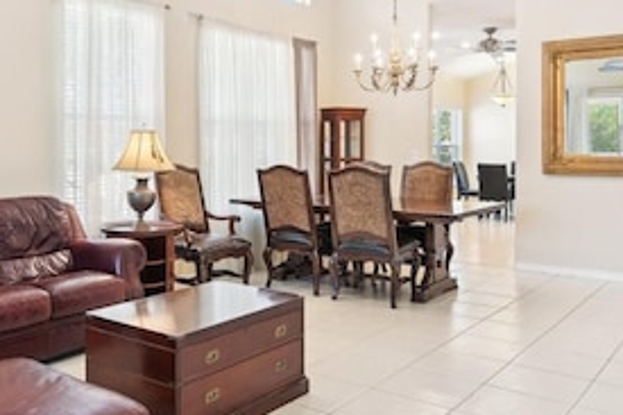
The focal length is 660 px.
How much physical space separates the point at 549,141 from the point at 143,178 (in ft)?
13.3

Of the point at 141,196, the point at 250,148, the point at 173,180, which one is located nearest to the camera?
the point at 141,196

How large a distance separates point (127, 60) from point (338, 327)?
8.77 ft

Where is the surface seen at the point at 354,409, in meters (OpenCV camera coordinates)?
(0.18, 0.96, 3.42)

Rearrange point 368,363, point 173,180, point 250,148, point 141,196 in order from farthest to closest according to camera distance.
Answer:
point 250,148 > point 173,180 > point 141,196 > point 368,363

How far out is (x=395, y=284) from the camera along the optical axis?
5358mm

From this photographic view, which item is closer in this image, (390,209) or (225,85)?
(390,209)

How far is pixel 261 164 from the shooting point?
7011mm

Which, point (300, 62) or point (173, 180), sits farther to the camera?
point (300, 62)

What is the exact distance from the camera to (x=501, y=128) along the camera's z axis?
610 inches

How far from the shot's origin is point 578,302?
5827 millimetres

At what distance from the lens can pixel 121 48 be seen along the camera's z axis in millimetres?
5127

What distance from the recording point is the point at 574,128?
6.82 m

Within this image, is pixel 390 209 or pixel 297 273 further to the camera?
pixel 297 273

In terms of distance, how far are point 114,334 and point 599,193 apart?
526 centimetres

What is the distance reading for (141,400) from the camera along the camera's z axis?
116 inches

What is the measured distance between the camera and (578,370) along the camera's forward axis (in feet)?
13.6

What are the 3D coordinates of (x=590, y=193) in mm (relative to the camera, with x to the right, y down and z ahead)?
(2601, -176, 6806)

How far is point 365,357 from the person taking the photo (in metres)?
4.20

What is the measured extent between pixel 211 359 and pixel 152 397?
0.30m

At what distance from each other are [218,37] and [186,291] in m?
3.37

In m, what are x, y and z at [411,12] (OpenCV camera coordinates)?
(1.11, -2.26, 7.62)

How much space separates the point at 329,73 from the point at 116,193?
3750 millimetres
